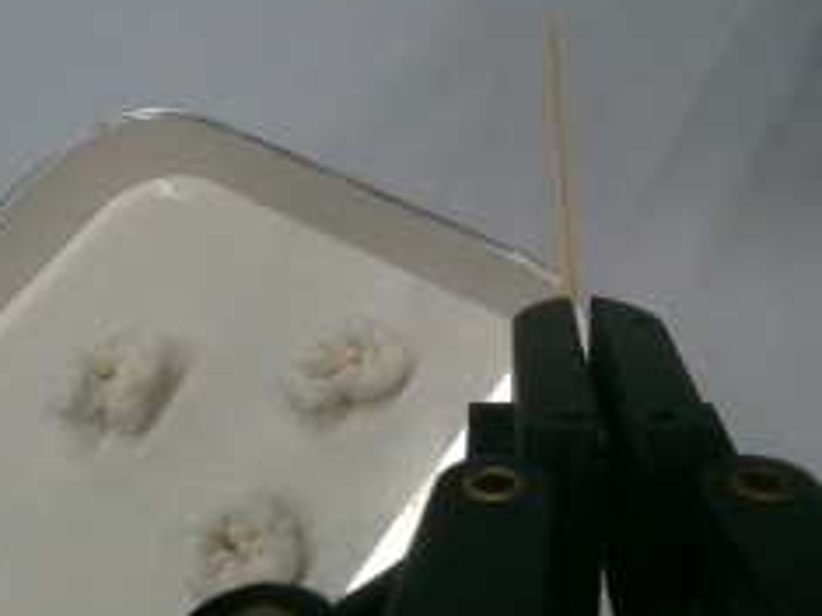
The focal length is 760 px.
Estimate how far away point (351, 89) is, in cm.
22.8
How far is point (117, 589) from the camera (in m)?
0.157
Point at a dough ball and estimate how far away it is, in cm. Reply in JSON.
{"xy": [348, 365], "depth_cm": 17.3}
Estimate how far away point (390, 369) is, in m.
0.174
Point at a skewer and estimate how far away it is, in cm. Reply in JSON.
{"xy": [561, 162], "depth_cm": 21.0}
